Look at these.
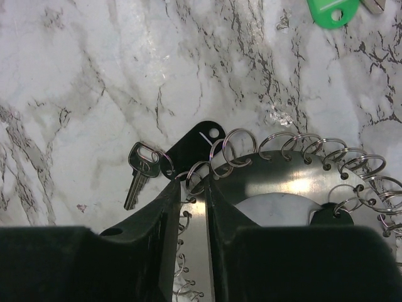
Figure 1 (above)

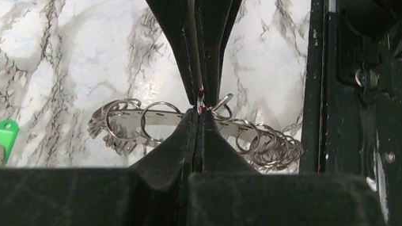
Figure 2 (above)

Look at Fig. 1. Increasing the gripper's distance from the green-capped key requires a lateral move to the left.
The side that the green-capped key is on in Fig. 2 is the left.
